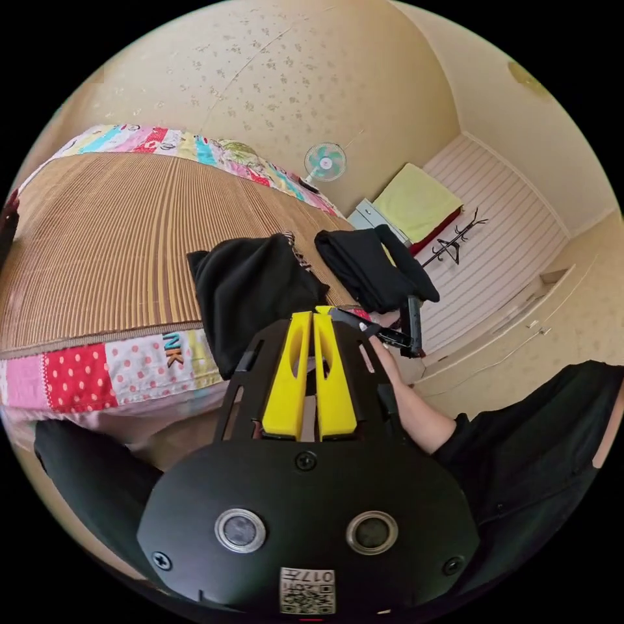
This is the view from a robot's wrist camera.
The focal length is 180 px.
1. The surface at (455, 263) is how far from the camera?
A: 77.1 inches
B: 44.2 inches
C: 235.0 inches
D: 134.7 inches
A
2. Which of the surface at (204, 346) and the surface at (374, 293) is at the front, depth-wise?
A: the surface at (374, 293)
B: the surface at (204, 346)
B
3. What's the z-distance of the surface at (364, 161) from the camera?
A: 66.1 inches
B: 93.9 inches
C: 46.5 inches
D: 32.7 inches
A
